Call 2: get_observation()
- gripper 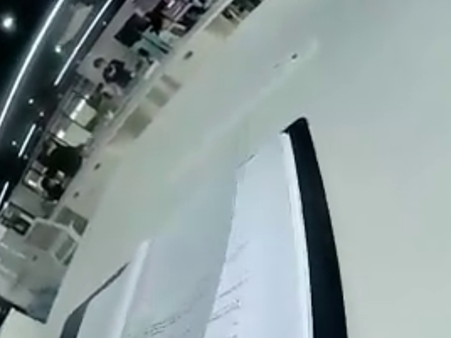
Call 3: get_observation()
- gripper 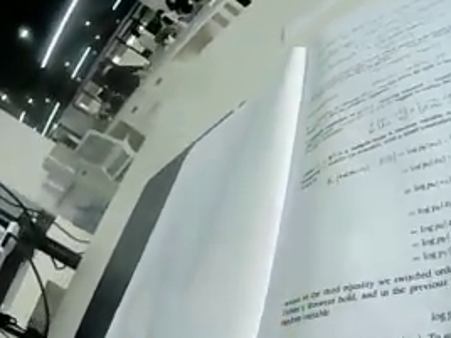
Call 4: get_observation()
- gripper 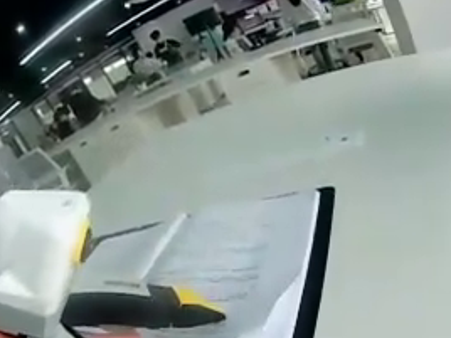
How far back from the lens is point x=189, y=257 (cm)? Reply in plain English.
Looks like 37.4 centimetres.
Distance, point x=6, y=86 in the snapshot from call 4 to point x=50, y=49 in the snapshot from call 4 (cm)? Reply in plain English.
Somewhere around 87.8 centimetres.
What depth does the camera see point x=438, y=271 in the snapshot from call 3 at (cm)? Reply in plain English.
Approximately 8.2 centimetres.
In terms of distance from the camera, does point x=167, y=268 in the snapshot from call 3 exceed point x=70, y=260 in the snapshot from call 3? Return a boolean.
false
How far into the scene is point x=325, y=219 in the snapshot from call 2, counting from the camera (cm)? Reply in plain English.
18.8 centimetres from the camera.
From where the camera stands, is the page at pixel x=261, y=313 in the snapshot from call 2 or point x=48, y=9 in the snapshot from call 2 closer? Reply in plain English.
The page at pixel x=261, y=313 in the snapshot from call 2, by the look of it.
